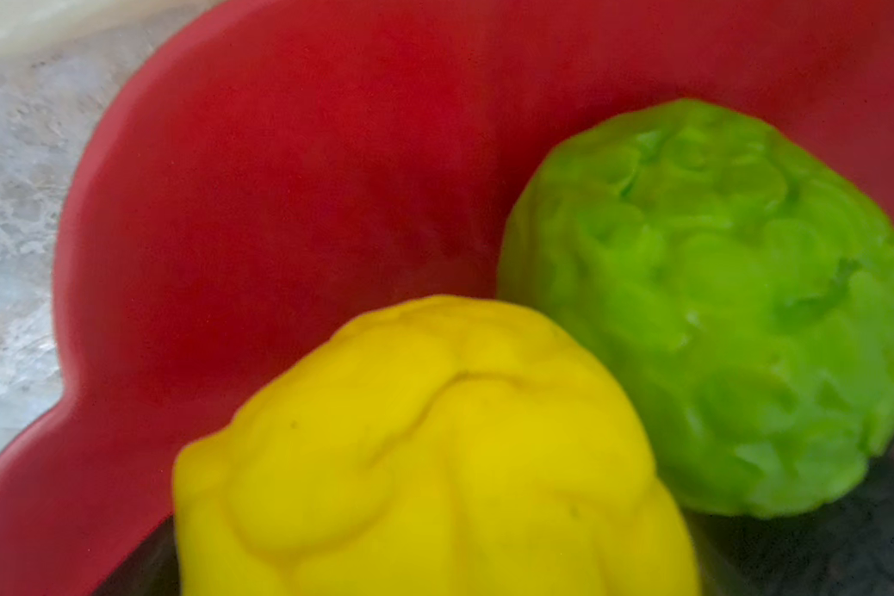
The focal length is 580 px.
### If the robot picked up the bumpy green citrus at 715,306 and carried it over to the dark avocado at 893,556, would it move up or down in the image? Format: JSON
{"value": "down"}

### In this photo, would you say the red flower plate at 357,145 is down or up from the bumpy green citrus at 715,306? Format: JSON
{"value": "up"}

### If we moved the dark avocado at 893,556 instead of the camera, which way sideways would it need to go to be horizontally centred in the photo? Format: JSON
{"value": "left"}

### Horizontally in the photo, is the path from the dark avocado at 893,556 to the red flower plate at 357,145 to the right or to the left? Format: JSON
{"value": "left"}

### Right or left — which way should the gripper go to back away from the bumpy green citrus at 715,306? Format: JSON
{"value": "left"}

